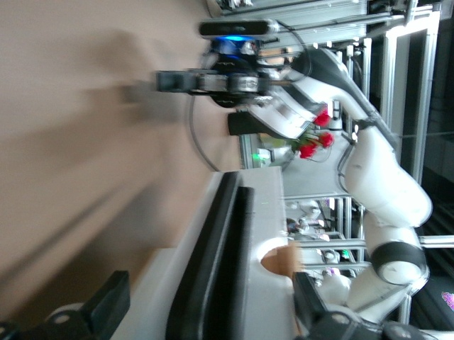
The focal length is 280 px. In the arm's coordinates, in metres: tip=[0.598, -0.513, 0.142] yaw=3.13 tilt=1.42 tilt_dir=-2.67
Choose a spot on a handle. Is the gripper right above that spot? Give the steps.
Handle: pixel (213, 268)
Where the gripper would land: (208, 277)
Error right in the picture: about 0.004 m
Error up in the picture: about 0.005 m
Picture right, in the arm's axes = (cos(yaw), sin(yaw)) = (cos(3.13), sin(3.13)) = (-1.000, 0.012)
Picture up, in the arm's axes = (-sin(yaw), cos(yaw)) = (-0.012, -1.000)
Move = error right * picture right + error up * picture up = 0.004 * (-1.000, 0.012) + 0.005 * (-0.012, -1.000) = (-0.004, -0.005) m
Target = tip + move = (0.598, -0.513) + (-0.004, -0.005) = (0.594, -0.518) m
Length of the move = sqrt((-0.004)^2 + (-0.005)^2) = 0.006 m
Lined up (within 0.02 m)? 0.006 < 0.02, so yes
